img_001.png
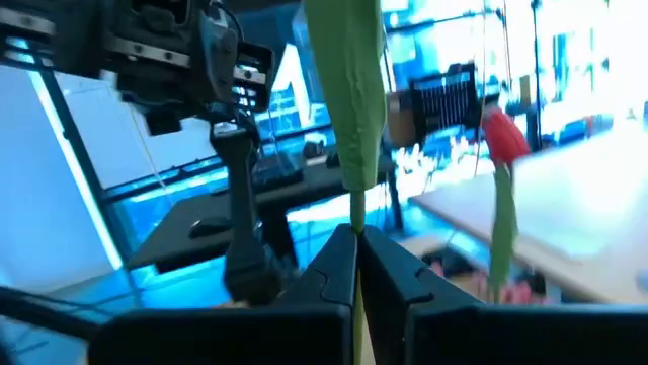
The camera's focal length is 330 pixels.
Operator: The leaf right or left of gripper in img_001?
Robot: right
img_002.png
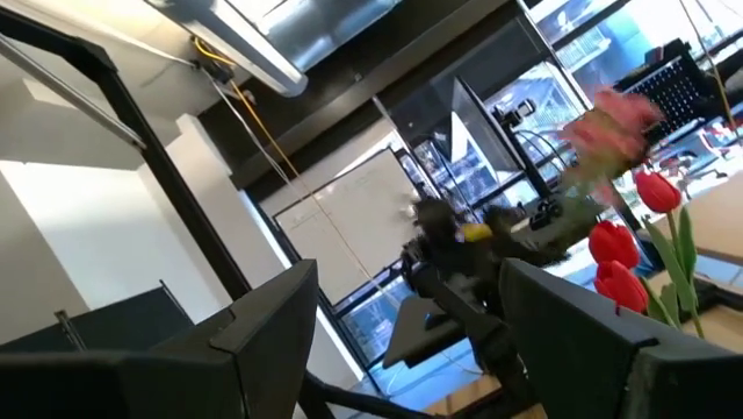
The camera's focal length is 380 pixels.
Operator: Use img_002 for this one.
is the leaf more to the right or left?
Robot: right
